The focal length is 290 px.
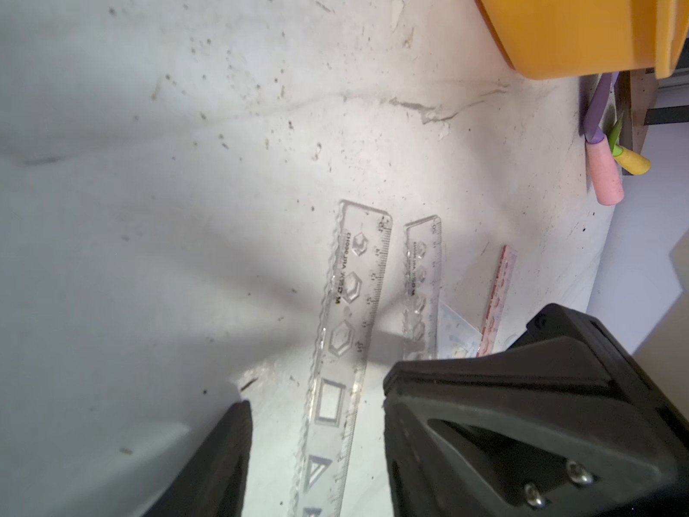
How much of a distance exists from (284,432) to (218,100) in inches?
4.24

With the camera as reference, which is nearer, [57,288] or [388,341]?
[57,288]

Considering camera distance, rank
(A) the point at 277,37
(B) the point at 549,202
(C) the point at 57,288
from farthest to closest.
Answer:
(B) the point at 549,202, (A) the point at 277,37, (C) the point at 57,288

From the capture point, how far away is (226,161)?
0.248 ft

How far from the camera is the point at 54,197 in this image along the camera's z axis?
53mm

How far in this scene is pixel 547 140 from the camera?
26.1cm

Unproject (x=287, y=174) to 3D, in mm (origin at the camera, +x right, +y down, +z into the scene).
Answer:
(-18, -25, 90)

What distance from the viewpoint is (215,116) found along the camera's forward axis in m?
0.072

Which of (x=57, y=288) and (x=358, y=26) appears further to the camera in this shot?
(x=358, y=26)

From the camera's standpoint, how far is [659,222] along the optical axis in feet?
2.042

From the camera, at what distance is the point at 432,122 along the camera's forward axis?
0.453 ft

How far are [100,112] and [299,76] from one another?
0.053 m

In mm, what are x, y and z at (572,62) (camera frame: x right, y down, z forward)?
(114, -93, 155)

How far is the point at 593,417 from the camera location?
103 mm

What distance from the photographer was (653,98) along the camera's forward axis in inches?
22.42

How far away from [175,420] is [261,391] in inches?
1.07
